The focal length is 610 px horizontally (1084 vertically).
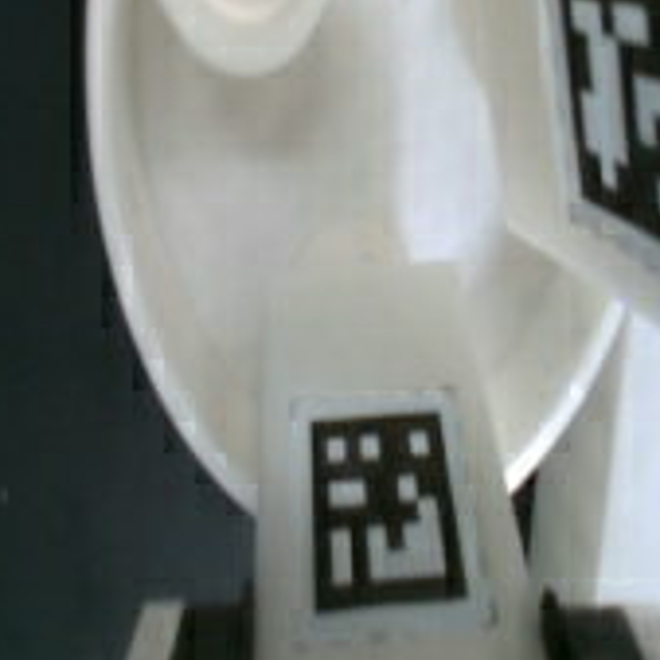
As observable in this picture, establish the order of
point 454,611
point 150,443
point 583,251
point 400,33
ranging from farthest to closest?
point 150,443
point 400,33
point 583,251
point 454,611

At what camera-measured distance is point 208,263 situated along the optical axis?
129mm

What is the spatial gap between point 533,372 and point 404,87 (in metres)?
0.044

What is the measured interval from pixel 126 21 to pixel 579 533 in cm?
11.6

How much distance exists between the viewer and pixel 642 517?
0.134m

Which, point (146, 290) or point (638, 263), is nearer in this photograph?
point (638, 263)

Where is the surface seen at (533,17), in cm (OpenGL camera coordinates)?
(3.1, 2.7, -9.2)

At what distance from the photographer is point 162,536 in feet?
0.497

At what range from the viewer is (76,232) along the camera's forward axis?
134 millimetres

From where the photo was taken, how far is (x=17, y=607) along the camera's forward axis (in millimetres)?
150

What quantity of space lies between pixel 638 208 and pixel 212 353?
8.3 cm

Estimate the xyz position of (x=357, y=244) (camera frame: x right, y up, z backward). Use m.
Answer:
(0.006, 0.010, -0.132)

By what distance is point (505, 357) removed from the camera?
0.137 metres

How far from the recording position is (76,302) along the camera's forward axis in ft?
0.451

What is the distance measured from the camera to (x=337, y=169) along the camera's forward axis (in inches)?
5.08

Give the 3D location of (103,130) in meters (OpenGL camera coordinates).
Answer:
(-0.037, 0.018, -0.102)

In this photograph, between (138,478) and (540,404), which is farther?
(138,478)

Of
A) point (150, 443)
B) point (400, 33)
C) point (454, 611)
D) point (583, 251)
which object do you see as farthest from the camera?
point (150, 443)

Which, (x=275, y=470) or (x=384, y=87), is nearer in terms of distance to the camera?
(x=275, y=470)

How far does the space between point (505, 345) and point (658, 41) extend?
68 millimetres

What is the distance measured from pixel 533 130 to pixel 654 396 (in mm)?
53

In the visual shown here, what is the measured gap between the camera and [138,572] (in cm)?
15.2
